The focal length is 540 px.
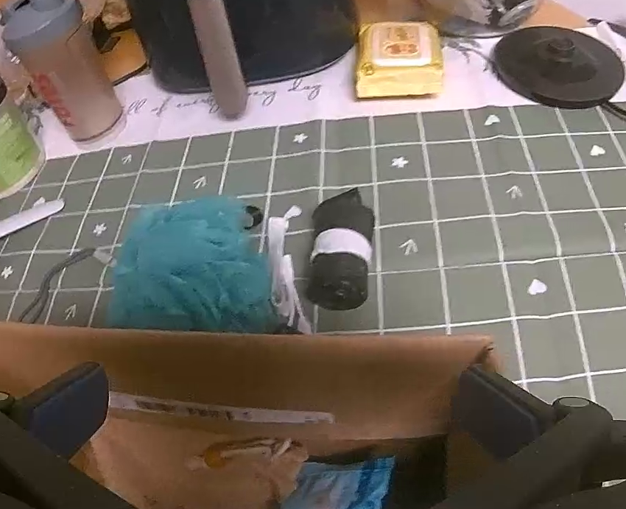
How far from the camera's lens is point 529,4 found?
0.546 m

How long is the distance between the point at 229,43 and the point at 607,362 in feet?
1.400

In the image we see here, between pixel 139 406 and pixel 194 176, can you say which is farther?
pixel 194 176

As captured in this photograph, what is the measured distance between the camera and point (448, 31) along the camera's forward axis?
0.607 m

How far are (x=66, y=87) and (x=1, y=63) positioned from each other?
7.09 inches

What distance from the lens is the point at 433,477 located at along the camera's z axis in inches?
10.62

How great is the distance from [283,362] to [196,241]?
0.157 metres

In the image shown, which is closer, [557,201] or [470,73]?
[557,201]

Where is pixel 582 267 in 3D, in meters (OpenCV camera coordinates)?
(0.210, 0.011, 0.395)

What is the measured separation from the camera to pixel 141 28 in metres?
0.566

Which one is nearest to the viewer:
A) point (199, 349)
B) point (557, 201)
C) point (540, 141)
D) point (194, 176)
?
point (199, 349)

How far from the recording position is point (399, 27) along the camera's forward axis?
23.10 inches

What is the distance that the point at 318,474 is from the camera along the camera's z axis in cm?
28.6

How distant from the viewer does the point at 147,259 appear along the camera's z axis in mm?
353

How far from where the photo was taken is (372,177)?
49.2cm

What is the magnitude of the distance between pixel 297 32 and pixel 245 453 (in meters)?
0.442

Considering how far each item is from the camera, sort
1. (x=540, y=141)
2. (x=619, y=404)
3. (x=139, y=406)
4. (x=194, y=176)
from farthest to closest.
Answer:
(x=194, y=176) → (x=540, y=141) → (x=619, y=404) → (x=139, y=406)

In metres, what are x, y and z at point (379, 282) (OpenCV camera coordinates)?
(0.051, 0.021, 0.420)

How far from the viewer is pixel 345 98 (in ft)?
1.878

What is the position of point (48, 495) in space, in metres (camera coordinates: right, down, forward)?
(-0.032, 0.030, 0.059)

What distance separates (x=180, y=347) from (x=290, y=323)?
0.622 feet

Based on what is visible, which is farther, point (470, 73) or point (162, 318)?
point (470, 73)

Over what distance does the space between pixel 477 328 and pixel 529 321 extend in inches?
1.53
